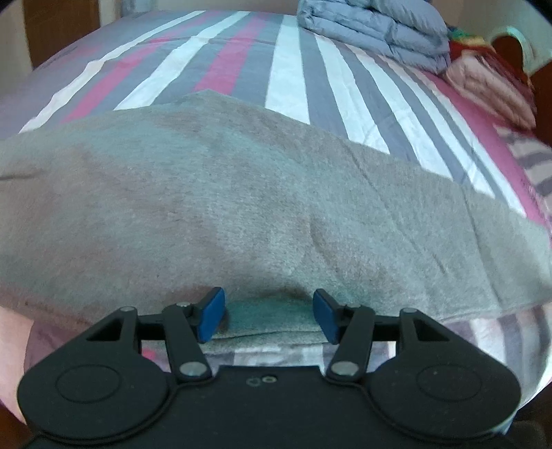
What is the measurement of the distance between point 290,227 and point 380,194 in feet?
0.322

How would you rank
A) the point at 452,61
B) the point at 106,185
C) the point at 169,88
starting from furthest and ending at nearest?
the point at 452,61
the point at 169,88
the point at 106,185

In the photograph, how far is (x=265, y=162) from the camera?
8.02 inches

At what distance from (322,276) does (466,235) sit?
182 mm

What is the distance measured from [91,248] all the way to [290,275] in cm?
13.2

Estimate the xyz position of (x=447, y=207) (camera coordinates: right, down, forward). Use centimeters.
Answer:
(18.7, -2.6, 22.5)

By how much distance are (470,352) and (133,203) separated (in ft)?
0.656

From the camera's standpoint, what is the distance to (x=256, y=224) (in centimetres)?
17.0

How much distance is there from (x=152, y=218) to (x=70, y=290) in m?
0.076

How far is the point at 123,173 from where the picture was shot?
17.2 cm

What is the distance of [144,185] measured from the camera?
17.0 cm

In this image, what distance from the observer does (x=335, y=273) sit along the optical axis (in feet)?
0.526

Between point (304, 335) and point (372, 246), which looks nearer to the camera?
point (304, 335)

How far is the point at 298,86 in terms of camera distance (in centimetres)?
32.1

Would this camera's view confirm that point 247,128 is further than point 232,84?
No

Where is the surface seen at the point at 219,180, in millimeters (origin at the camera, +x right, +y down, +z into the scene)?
(-39, -38, 183)

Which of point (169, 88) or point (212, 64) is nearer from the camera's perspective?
point (169, 88)

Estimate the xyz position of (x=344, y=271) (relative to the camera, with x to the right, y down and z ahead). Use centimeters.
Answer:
(4.8, 2.6, 16.2)

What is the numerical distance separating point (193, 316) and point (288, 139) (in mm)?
186

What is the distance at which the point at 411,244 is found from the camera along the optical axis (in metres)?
0.187

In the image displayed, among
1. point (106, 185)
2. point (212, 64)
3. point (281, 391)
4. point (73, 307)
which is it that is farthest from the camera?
point (212, 64)

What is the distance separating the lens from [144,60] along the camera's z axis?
347 millimetres

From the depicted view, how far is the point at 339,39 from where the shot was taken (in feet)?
1.920
